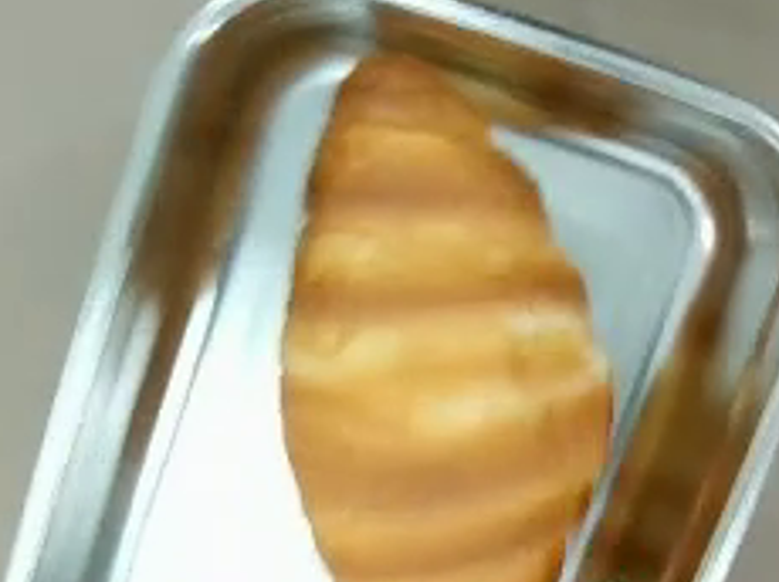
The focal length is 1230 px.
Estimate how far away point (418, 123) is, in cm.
24.0
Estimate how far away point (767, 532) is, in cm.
26.5
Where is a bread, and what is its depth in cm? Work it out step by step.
Location: (448, 397)
Endpoints: (284, 429), (590, 340)
Size in pixels = √((590 − 284)² + (429 − 340)²) = 319 px
Real size ≈ 6.3 cm
Depth = focal length × real size / size in pixels = 1230 × 6.3 / 319 = 24.3 cm
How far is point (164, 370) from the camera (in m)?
0.268
